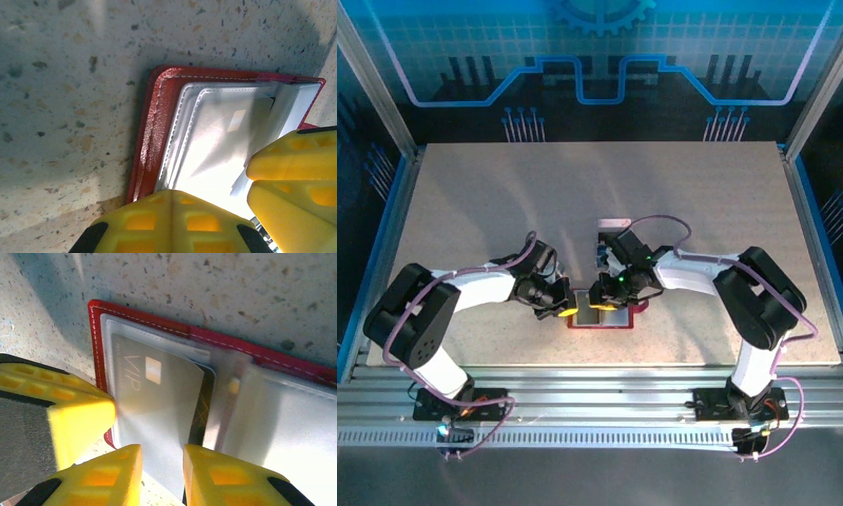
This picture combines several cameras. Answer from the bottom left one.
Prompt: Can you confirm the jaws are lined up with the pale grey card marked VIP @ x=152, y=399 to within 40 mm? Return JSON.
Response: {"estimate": true}

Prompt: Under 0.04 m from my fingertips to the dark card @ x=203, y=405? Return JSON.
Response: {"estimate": true}

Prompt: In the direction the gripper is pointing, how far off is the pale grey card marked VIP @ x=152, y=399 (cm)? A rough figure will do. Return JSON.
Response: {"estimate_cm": 2}

